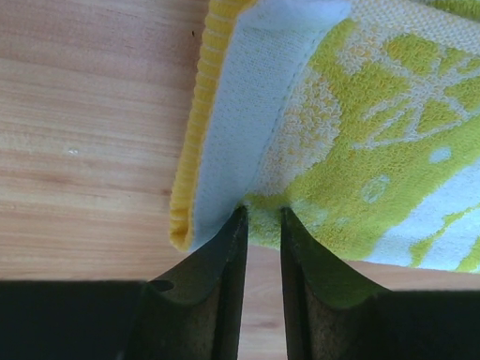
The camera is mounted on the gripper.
Laterally, the lemon towel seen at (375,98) lies away from the gripper tips by 0.034 meters right.
